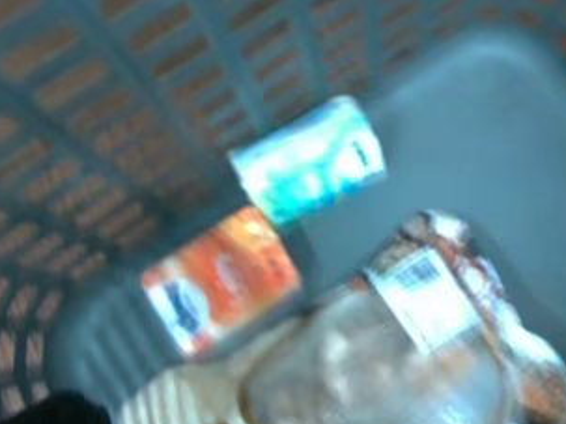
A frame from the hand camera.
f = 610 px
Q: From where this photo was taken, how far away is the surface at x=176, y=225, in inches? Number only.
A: 14.7
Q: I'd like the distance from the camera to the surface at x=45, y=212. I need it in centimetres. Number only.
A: 29.0
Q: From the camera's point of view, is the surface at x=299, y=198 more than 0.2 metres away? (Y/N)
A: Y
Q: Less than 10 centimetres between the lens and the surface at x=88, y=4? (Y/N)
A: N
